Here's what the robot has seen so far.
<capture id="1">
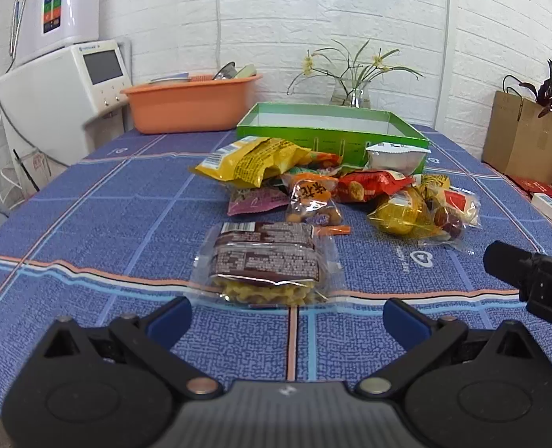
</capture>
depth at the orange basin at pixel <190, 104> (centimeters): 57.6
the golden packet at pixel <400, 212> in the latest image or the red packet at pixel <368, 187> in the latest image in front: golden packet
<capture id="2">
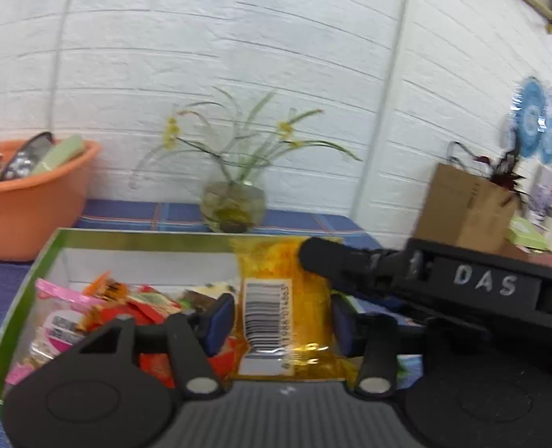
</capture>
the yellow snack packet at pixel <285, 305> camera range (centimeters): 13.6
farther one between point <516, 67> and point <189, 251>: point <516, 67>
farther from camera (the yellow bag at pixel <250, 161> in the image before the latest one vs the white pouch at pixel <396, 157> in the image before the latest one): white pouch
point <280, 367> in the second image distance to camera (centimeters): 12.2
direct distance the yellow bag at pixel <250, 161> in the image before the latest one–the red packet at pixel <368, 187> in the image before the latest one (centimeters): 13.4
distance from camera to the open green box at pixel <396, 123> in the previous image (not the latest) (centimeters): 51.7
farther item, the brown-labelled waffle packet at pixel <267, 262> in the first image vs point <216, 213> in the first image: point <216, 213> in the first image
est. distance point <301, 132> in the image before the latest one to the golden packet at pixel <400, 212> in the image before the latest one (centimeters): 18.7
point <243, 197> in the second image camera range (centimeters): 45.9
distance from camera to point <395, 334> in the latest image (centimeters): 8.3
